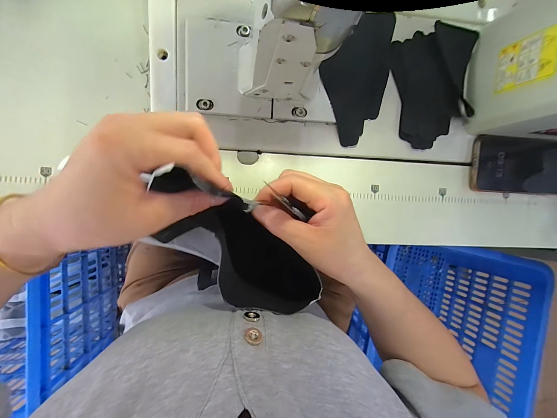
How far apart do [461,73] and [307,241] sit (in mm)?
319

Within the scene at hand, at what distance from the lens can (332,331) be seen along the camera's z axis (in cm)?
20.9

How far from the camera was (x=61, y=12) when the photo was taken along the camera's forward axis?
0.944 feet

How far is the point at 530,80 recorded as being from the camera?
25.5 centimetres

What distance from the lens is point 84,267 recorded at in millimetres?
562

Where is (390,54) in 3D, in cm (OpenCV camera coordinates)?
(13.7, -19.0, 30.5)

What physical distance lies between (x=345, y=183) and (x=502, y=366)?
2.329 feet

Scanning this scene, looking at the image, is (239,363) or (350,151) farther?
(350,151)

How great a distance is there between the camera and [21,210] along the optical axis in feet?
0.490

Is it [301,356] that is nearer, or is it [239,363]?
[239,363]

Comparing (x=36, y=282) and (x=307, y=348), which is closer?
(x=307, y=348)

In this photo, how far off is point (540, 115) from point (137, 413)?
0.423 m

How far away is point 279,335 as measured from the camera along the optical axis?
18.6 centimetres

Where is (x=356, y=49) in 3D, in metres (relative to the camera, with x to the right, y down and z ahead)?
(0.093, -0.189, 0.293)

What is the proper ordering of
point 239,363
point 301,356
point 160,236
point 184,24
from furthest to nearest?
1. point 184,24
2. point 160,236
3. point 301,356
4. point 239,363

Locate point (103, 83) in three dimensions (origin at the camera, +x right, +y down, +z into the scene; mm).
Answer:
(-207, -149, 293)

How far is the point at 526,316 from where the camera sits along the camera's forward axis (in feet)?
1.943

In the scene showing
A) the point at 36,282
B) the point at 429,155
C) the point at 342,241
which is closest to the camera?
the point at 342,241

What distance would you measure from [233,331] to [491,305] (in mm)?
813

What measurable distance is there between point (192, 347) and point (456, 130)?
15.54 inches

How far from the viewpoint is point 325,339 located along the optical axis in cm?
19.4

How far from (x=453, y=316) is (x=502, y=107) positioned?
72.1cm

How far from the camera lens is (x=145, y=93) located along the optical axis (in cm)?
29.8
